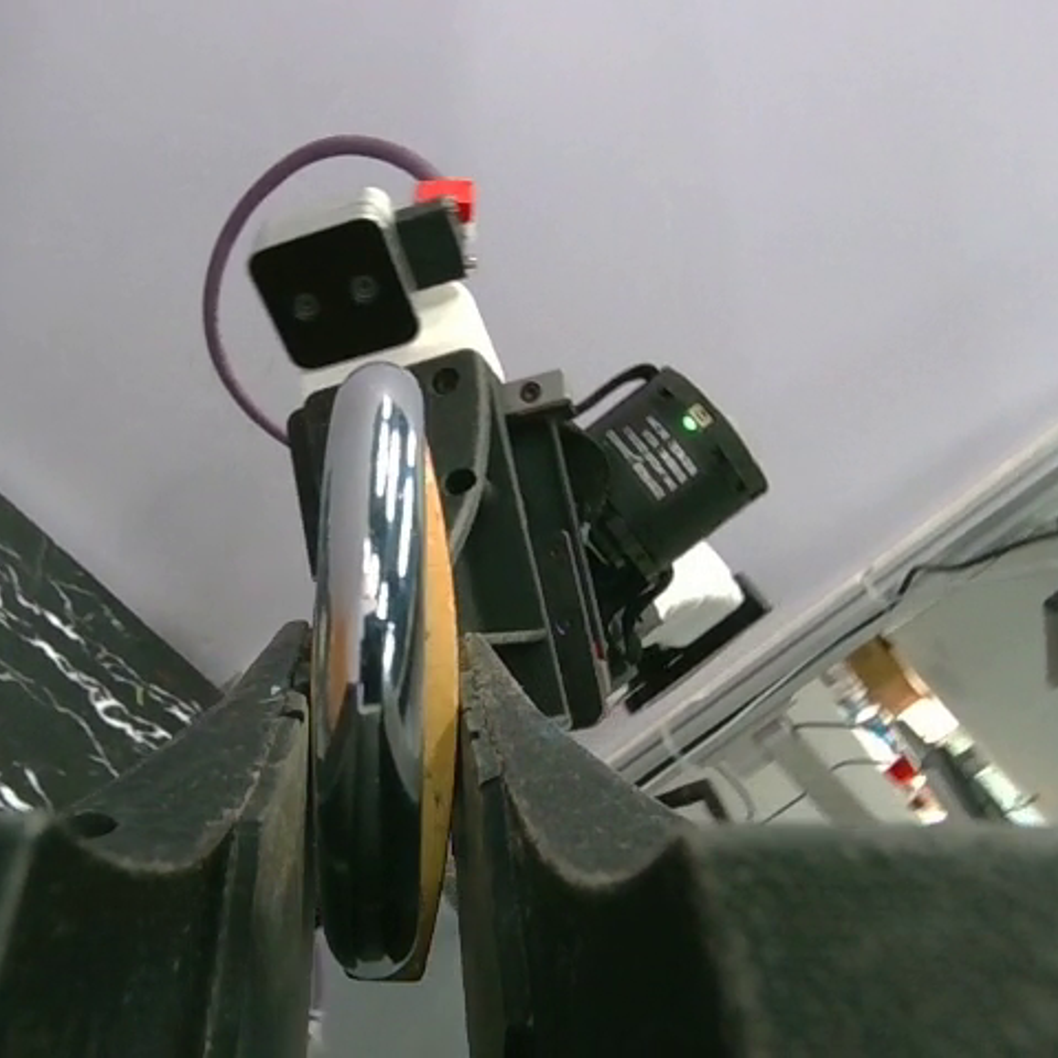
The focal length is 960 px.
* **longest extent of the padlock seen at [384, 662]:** 7.5 centimetres
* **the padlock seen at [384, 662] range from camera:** 10.8 centimetres
